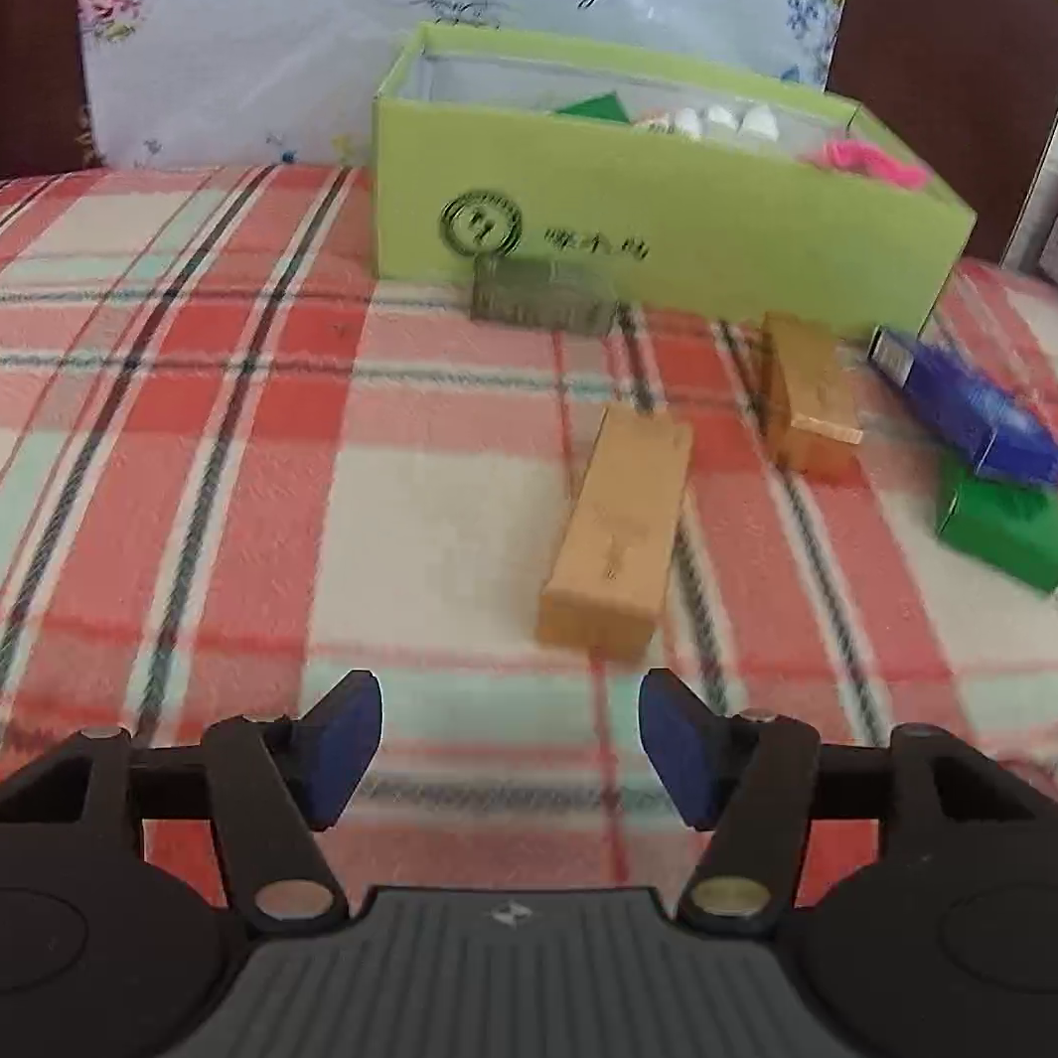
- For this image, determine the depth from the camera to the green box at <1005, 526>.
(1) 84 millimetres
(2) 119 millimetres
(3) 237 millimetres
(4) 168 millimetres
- 3
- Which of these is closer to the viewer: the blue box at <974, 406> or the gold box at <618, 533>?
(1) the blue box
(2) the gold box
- 2
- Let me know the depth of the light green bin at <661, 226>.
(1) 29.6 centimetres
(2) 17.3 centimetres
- 1
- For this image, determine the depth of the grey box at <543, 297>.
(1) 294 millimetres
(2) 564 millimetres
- 1
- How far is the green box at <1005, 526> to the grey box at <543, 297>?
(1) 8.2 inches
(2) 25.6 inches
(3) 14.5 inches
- 1
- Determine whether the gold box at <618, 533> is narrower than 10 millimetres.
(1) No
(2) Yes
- 1
